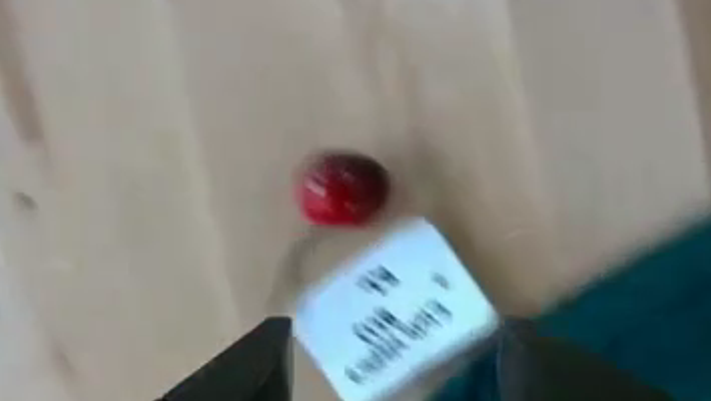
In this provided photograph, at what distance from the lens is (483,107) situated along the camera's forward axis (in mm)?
179

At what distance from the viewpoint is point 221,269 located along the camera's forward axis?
0.185 meters

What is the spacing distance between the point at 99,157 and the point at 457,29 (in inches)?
4.21

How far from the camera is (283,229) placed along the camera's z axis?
183 mm

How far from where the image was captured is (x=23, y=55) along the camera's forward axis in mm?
187

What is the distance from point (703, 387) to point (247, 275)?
0.126m

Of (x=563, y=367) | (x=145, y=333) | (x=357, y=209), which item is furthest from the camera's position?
(x=145, y=333)

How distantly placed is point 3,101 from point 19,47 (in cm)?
1.6

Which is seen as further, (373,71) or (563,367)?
(373,71)

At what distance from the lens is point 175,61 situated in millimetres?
184

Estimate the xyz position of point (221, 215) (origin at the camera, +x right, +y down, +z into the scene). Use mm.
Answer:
(-38, 4, 184)

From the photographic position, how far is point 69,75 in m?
0.186

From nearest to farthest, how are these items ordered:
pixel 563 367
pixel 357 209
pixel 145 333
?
pixel 563 367
pixel 357 209
pixel 145 333

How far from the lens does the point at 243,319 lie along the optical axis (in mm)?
185

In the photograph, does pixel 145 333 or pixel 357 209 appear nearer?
pixel 357 209

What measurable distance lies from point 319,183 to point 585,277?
0.256 feet

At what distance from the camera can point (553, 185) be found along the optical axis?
0.178m

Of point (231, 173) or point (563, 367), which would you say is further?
point (231, 173)

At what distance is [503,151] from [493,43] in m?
0.029

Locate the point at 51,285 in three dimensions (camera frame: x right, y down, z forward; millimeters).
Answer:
(-90, 25, 188)

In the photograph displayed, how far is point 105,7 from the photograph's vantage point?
0.185 metres

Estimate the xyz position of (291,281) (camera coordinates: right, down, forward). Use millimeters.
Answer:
(-18, 23, 183)

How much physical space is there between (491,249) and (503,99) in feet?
0.135
